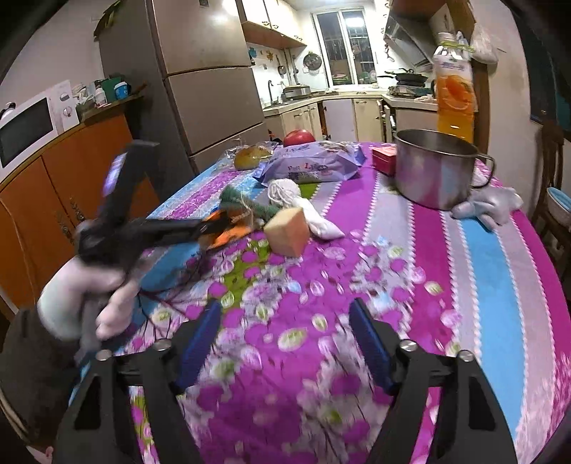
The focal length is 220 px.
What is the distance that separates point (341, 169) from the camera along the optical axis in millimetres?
354

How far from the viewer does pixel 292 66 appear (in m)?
2.463

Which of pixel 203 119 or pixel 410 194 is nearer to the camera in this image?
pixel 410 194

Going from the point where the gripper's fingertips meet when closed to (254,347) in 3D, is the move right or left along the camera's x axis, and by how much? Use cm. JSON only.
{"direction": "left", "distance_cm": 2.7}

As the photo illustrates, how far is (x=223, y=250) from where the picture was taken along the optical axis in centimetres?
28.1

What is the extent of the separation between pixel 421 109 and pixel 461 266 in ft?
4.578

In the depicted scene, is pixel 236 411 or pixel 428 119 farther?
pixel 428 119

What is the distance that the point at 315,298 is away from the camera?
0.645ft

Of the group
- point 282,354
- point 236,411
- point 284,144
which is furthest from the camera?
point 284,144

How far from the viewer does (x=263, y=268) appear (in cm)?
24.0

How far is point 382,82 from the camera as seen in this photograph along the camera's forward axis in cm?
223.6

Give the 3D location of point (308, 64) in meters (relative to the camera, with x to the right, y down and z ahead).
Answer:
(0.340, -2.632, 2.407)

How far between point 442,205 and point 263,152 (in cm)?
41.4

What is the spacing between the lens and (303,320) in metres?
0.181

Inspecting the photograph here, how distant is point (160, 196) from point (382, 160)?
1.054 m

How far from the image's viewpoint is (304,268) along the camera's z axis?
8.96 inches

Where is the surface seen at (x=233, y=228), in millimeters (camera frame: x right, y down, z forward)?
(-66, -19, 276)

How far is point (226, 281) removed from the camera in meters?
0.236

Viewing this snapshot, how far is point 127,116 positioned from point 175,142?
14.86 inches

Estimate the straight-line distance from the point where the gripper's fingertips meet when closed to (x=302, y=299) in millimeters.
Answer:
73

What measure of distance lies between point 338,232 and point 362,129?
2813 millimetres

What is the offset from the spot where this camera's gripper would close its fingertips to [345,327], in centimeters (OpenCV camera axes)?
(4.9, 3.3, 3.8)

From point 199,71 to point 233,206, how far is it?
0.805 meters

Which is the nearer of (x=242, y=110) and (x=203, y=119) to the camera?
(x=203, y=119)

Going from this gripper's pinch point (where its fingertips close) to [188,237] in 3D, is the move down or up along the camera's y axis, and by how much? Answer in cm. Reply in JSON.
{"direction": "up", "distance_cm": 4.2}

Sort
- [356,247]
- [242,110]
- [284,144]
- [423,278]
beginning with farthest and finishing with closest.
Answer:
[242,110] > [284,144] > [356,247] > [423,278]

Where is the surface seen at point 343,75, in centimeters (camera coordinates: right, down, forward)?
(87.9, -251.6, 247.7)
